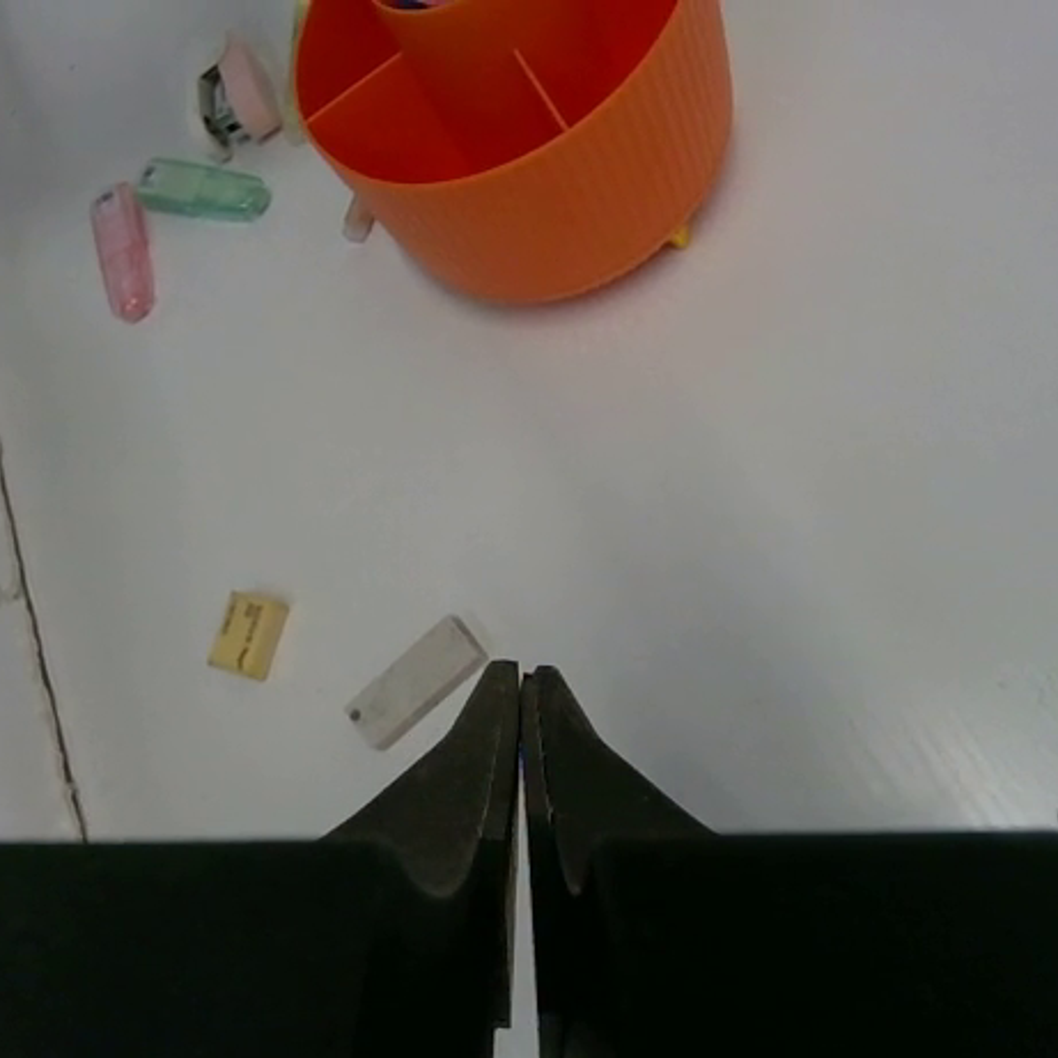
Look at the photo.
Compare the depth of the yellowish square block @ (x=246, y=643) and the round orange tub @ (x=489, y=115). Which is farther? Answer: The yellowish square block.
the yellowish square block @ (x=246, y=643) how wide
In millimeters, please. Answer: 24 millimeters.
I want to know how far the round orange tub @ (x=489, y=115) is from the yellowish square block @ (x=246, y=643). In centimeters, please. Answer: 21.7 centimeters.
